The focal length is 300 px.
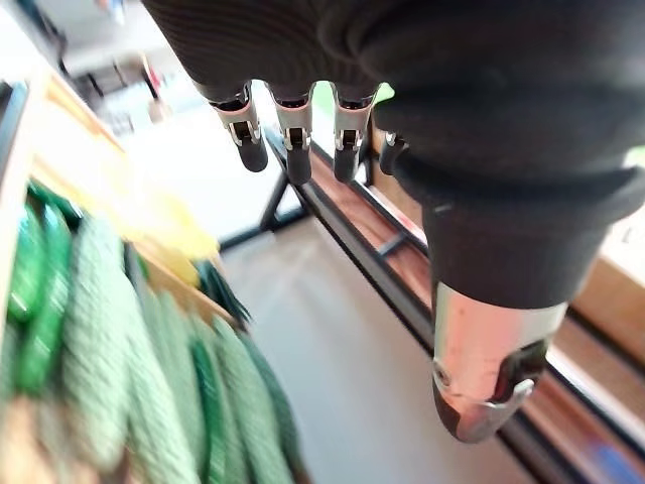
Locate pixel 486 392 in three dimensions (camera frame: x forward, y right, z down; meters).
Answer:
(0.092, 0.047, 0.043)

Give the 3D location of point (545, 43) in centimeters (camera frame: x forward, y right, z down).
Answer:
(4.0, 2.8, -2.7)

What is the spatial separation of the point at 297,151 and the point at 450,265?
4.94 inches

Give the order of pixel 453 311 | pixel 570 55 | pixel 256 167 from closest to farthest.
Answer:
pixel 570 55 → pixel 453 311 → pixel 256 167

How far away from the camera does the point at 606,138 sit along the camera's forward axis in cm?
4.7

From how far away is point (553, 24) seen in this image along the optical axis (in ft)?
0.126

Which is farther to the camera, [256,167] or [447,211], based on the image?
[256,167]

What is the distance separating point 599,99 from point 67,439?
23.7cm

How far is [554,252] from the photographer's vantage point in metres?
0.062

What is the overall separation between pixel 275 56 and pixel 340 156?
0.101 m

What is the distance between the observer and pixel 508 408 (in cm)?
9.5

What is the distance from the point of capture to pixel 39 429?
0.148 m

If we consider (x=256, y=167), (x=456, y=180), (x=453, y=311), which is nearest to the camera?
(x=456, y=180)

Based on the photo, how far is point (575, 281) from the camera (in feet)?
0.223

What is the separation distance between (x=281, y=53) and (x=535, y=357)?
0.335ft

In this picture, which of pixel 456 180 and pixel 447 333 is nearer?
pixel 456 180

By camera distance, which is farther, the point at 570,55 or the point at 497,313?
the point at 497,313

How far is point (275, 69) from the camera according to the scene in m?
0.079

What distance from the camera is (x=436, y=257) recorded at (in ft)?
0.255

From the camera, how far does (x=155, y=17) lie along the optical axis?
0.220 ft

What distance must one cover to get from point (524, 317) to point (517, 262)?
0.018 metres

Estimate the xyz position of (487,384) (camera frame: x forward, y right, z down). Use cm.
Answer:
(9.0, 4.6, 3.9)

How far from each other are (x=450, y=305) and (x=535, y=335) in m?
0.021
